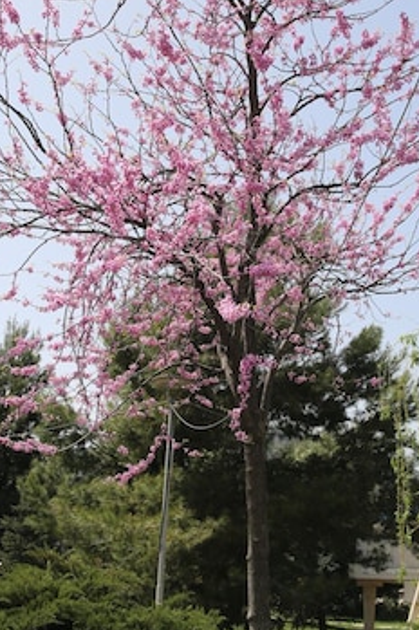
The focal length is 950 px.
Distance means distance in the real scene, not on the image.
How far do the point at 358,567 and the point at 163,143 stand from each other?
1753cm

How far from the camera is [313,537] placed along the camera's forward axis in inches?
792

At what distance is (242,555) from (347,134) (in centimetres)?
1519

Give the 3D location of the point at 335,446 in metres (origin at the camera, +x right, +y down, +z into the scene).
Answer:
(2.67, 2.81, 20.05)

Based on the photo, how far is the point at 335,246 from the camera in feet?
20.0

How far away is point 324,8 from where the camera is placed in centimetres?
610

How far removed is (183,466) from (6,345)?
12.3 metres

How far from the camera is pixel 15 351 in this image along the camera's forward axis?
6546mm

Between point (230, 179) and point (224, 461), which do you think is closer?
point (230, 179)

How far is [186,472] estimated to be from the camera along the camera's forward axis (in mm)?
19882

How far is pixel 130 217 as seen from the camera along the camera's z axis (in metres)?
5.63

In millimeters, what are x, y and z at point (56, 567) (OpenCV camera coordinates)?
(-1666, 2762, 10338)

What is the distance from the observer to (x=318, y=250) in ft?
20.2

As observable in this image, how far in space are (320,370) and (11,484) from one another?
581 inches

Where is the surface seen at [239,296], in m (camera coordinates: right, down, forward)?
(0.19, -0.11, 5.93)

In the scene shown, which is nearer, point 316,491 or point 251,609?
point 251,609

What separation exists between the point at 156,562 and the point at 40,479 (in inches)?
276

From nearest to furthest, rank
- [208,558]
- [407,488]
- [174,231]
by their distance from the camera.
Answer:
[174,231], [407,488], [208,558]

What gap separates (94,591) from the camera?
8.23 metres

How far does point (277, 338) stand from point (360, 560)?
15982 millimetres

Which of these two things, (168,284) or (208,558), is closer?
(168,284)

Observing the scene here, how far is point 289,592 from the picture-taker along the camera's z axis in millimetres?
19396

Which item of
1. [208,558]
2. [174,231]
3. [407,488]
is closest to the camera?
[174,231]
